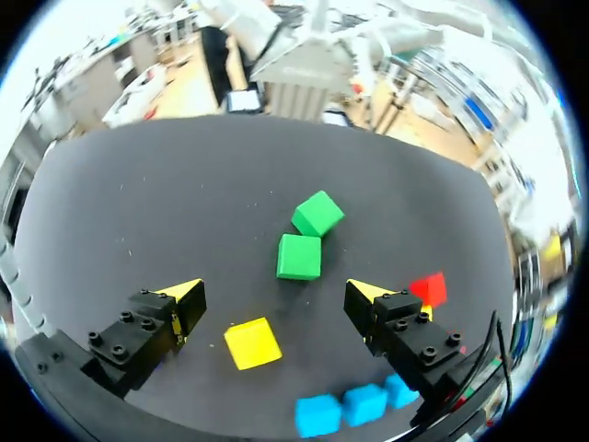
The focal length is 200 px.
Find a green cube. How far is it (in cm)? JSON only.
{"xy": [317, 214], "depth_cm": 15.6}
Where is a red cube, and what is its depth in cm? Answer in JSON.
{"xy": [430, 289], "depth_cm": 13.9}
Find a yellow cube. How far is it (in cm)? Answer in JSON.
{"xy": [252, 344], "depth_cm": 10.7}
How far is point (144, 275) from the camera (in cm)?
14.0
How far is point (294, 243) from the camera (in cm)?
14.3
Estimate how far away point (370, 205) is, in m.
0.205
